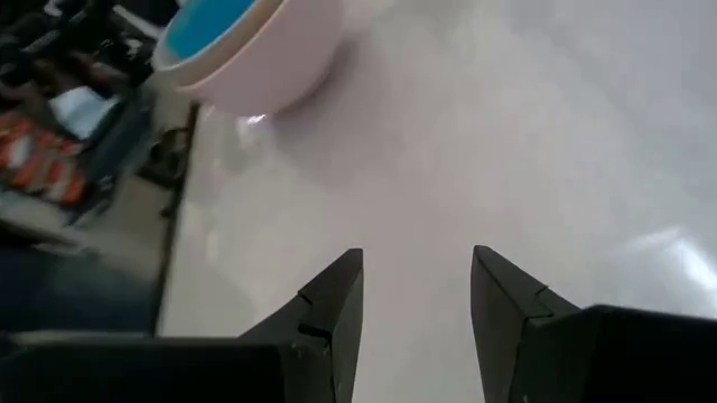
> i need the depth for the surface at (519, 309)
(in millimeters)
Roughly 67 mm.
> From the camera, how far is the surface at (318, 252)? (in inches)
Depth: 10.8 in.
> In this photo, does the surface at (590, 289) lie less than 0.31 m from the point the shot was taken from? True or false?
True
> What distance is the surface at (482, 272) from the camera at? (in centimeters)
Close to 8.9 cm.
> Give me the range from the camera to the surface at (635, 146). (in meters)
Close to 0.186 m.
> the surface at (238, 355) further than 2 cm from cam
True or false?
True
